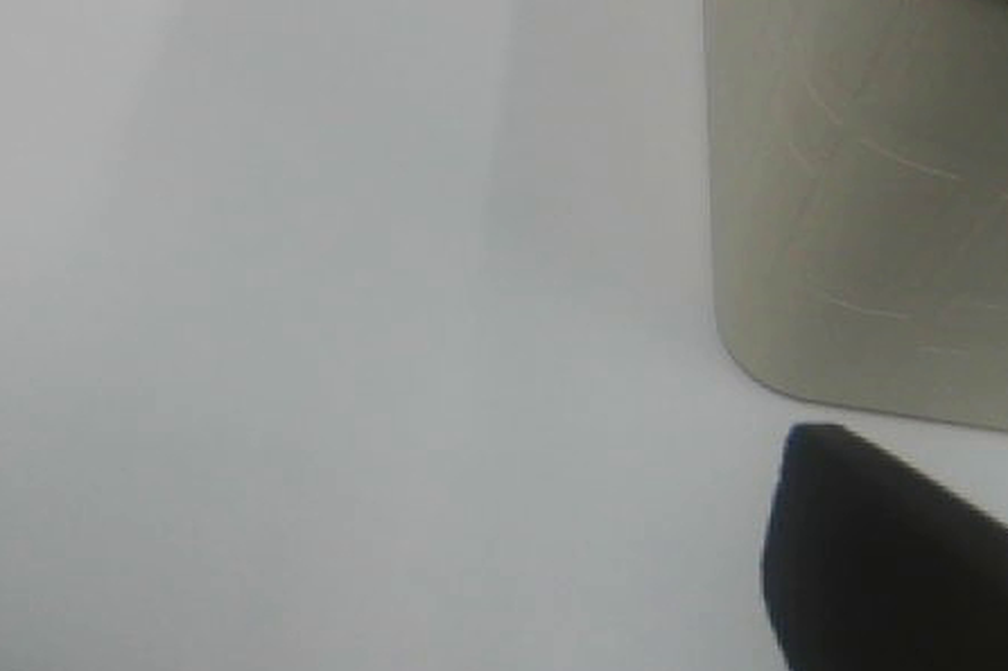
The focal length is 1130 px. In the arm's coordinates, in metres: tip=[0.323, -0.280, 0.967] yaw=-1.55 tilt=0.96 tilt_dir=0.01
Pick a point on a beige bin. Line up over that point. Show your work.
Beige bin: pixel (898, 93)
Where the gripper would land: below the picture
Error right in the picture ~ 0.143 m
Error up in the picture ~ 0.145 m
Picture right, in the arm's axes = (cos(yaw), sin(yaw)) = (cos(-1.55), sin(-1.55)) = (0.021, -1.000)
Picture up, in the arm's axes = (-sin(yaw), cos(yaw)) = (1.000, 0.021)
Move = error right * picture right + error up * picture up = 0.143 * (0.021, -1.000) + 0.145 * (1.000, 0.021) = (0.148, -0.140) m
Target = tip + move = (0.323, -0.280) + (0.148, -0.140) = (0.471, -0.420) m
Distance to move = sqrt(0.148**2 + (-0.140)**2) = 0.204 m
Lined up to begin with (within 0.02 m)? 0.204 >= 0.02, so no
